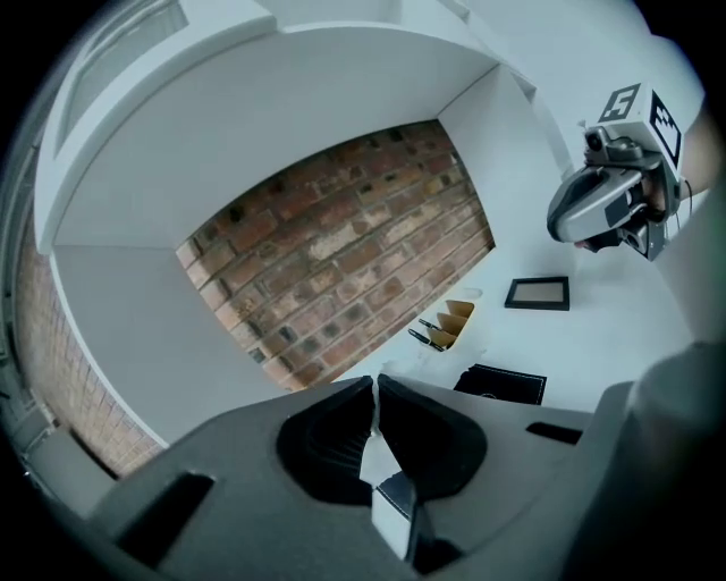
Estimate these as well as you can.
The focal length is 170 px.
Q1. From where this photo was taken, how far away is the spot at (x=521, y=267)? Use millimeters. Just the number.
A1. 389

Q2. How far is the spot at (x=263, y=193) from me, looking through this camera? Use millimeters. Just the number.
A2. 306

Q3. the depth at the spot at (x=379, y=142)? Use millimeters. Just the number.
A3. 359

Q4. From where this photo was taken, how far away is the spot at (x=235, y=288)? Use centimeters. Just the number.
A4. 32.2

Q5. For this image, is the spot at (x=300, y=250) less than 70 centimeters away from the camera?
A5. Yes

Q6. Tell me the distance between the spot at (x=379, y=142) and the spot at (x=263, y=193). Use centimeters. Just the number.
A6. 31.1

